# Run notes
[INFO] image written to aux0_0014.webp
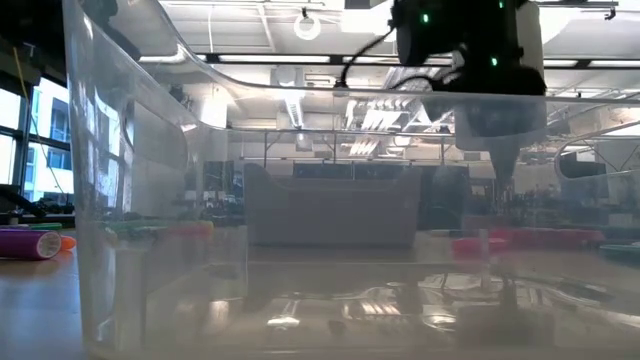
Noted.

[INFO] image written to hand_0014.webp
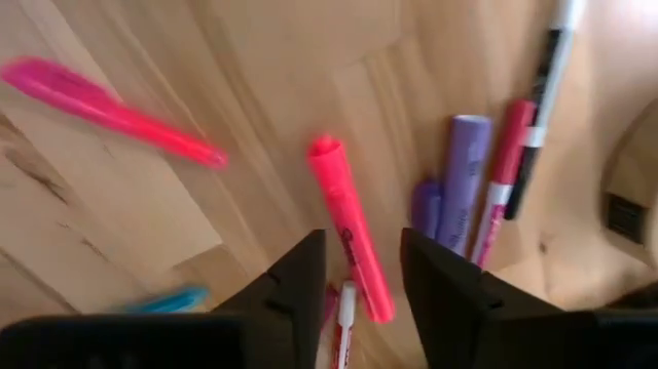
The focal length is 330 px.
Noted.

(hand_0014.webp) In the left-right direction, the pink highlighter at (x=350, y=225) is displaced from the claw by 0.2 cm to the left.
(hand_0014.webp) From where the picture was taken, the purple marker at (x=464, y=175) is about 17.5 cm away.
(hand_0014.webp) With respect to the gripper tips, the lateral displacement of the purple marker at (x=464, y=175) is 5.8 cm to the right.
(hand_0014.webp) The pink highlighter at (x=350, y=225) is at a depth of 17.7 cm.
